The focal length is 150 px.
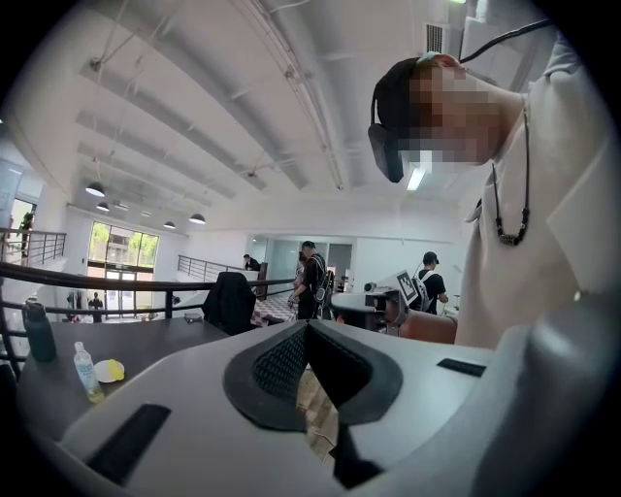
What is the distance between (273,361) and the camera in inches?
2.64

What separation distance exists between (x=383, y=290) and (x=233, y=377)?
28.3 cm

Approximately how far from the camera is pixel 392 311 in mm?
245

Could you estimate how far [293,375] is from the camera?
3.22 inches

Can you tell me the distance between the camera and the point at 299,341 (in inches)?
3.64

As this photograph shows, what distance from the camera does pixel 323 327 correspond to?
0.314 ft

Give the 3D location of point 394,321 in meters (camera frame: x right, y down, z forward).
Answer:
(0.160, 0.138, 0.237)

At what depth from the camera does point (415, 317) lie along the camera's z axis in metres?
0.259

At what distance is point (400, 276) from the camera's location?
27.7cm

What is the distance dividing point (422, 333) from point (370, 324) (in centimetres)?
13.8

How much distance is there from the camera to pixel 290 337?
3.31 inches

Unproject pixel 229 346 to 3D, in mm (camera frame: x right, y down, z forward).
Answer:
(-41, 51, 63)

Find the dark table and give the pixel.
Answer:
[57, 358]

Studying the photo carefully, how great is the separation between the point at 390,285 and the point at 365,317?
87 mm

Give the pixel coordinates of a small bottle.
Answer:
[84, 371]
